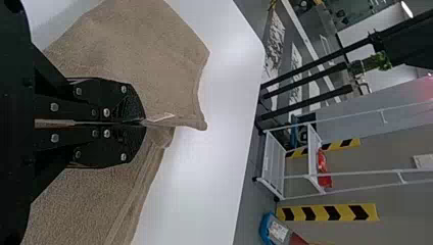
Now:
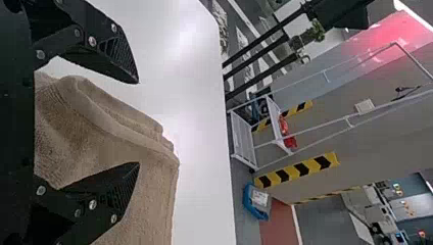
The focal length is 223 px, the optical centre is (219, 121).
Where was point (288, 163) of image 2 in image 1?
[318, 202]
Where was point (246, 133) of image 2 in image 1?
[279, 158]
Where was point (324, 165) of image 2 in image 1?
[359, 217]
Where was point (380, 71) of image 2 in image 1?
out of view
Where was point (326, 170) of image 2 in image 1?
[361, 223]
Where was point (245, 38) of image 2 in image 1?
[300, 56]
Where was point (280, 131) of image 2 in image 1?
[316, 166]
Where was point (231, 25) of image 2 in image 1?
[287, 41]
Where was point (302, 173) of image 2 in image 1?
[332, 217]
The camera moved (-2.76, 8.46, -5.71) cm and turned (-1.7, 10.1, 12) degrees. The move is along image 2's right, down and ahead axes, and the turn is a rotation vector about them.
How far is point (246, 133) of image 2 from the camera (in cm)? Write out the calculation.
Match in image 1: (279, 158)
Lens distortion: small
With the camera's turn undone = (279, 158) rotated by (1.7, -10.1, -12) degrees = (244, 141)
Shift in y = 141 - 133 = 8 px, too small to triangulate
Depth by eye ≈ 242.0 cm
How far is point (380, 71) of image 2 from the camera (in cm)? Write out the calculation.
Match in image 1: out of view, so can't triangulate
Depth by eye ≈ 196.3 cm
